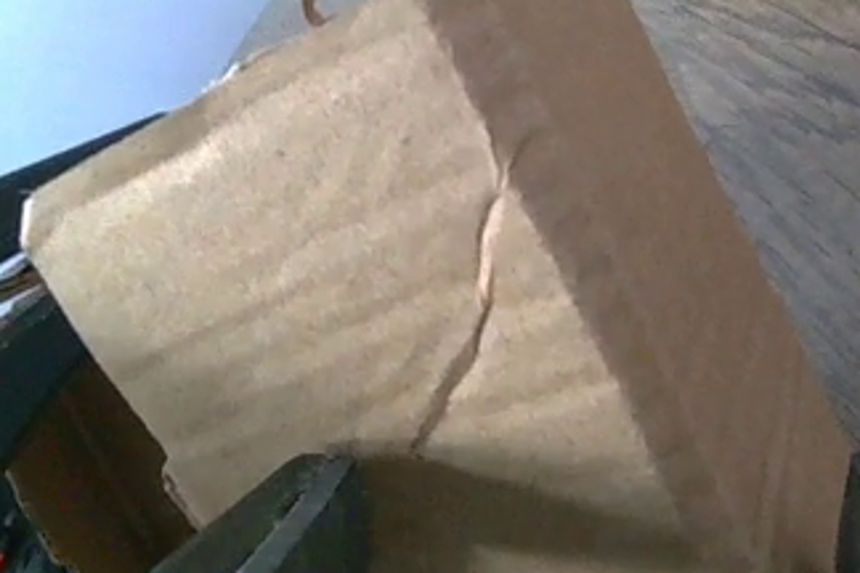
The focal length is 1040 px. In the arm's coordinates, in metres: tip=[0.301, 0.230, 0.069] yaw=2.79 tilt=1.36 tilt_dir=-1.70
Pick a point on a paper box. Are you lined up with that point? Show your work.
Paper box: pixel (439, 248)
Where the gripper would land if lowered vertically: (601, 514)
Error right in the picture ≈ 0.011 m, after correcting for the viewing angle (in raw pixels, the point is left of the landing spot)
Error up in the picture ≈ 0.007 m
Picture right, in the arm's axes = (cos(yaw), sin(yaw)) = (cos(2.79), sin(2.79)) = (-0.939, 0.344)
Picture up, in the arm's axes = (-sin(yaw), cos(yaw)) = (-0.344, -0.939)
Move = error right × picture right + error up × picture up = 0.011 × (-0.939, 0.344) + 0.007 × (-0.344, -0.939) = (-0.013, -0.003) m
Target = tip + move = (0.301, 0.230) + (-0.013, -0.003) = (0.288, 0.227) m
Distance to move = √((-0.013)² + (-0.003)²) = 0.013 m
Lined up (within 0.02 m)? 0.013 < 0.02, so yes
